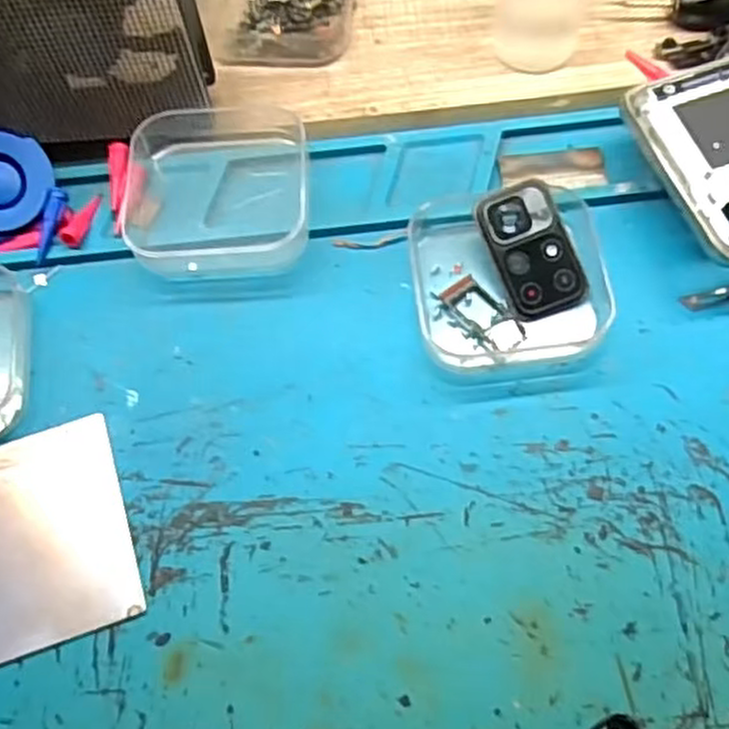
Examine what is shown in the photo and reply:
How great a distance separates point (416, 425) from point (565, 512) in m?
0.054

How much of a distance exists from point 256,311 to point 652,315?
0.135 metres

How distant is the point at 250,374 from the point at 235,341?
0.55 inches

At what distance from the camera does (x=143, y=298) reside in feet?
0.886

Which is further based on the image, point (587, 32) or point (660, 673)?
point (587, 32)

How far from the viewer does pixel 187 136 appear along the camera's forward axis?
291 millimetres

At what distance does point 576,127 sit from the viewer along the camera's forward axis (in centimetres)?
28.7

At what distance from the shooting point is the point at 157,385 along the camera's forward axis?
0.835ft

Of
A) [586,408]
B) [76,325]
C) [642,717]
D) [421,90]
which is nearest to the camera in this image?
[642,717]

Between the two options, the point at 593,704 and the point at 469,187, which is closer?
the point at 593,704

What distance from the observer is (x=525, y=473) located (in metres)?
0.231

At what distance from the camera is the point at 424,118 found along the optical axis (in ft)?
0.986

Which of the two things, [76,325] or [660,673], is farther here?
[76,325]

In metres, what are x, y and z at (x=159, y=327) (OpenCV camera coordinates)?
(-0.071, -0.012, 0.264)

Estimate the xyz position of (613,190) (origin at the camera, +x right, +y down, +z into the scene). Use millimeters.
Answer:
(89, -62, 270)

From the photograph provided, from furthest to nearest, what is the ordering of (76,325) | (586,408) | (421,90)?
(421,90), (76,325), (586,408)

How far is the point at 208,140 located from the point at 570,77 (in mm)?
145

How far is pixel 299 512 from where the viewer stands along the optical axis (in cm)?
23.1

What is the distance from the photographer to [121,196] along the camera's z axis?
0.280m

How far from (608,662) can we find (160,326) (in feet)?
0.588

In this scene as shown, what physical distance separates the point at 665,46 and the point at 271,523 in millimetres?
244

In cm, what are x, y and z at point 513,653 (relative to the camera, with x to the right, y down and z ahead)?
(4.2, 8.2, 20.8)

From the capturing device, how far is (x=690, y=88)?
0.263 metres
